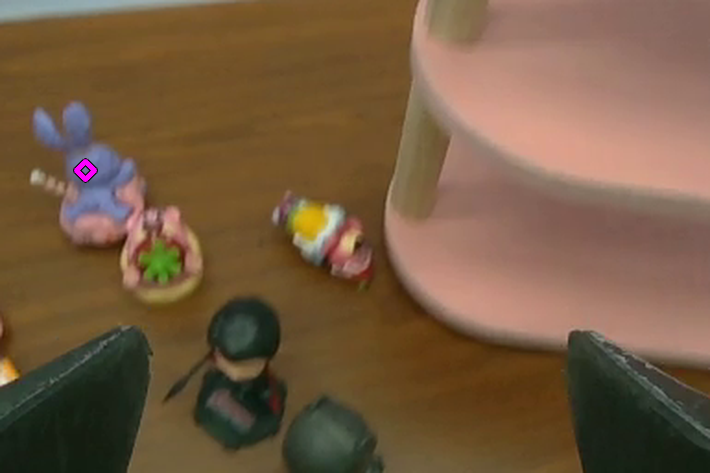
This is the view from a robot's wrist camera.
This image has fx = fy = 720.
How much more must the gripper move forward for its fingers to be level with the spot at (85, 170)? 26.4cm
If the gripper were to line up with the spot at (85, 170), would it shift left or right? Left
